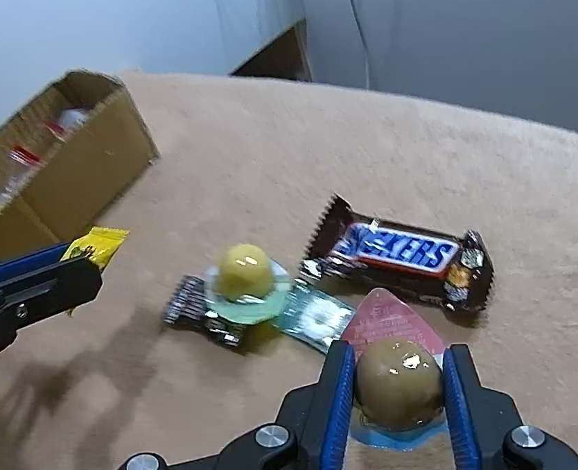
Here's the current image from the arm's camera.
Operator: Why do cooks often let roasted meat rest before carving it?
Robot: Resting helps the meat hold on to more of its juices when it is cut.
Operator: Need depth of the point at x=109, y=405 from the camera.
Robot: 189 mm.
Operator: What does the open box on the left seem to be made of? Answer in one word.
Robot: Cardboard
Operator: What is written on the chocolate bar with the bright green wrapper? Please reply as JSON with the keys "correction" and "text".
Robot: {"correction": "The chocolate bar's wrapper is dark brown, not bright green.", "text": "SNICKERS"}
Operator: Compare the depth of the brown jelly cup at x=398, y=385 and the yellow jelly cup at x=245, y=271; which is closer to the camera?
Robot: The brown jelly cup.
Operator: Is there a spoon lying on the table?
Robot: No, no spoon is visible.
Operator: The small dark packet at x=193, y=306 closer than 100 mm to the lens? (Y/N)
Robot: N.
